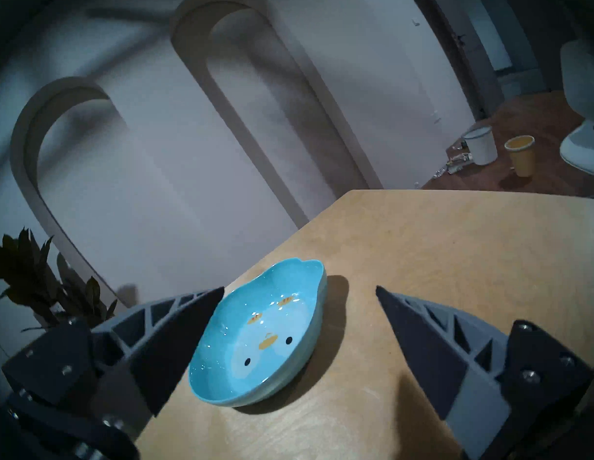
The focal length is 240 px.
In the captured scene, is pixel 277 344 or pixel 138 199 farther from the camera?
pixel 138 199

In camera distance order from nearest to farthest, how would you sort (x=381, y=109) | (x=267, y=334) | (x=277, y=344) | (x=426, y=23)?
(x=277, y=344) → (x=267, y=334) → (x=381, y=109) → (x=426, y=23)

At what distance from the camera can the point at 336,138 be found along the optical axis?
193.7cm

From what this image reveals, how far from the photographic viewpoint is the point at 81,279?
1.237 metres

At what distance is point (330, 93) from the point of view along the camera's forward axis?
1.683 metres

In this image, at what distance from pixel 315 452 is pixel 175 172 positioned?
1.522 m

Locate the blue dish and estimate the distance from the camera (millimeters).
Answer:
(260, 349), 326 millimeters

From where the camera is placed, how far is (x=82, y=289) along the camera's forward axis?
4.066ft

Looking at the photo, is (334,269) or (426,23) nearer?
(334,269)

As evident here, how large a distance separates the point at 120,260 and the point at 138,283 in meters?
0.196

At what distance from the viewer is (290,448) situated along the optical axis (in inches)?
7.37

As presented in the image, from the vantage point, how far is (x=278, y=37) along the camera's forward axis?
5.442 feet

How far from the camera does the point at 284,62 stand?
170.6cm

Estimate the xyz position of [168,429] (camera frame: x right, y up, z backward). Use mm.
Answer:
(-180, -280, -277)

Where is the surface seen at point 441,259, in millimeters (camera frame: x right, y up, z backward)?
(174, -36, -273)

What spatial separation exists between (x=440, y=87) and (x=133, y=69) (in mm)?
2849

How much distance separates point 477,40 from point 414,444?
3.889 meters

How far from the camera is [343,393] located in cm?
20.9
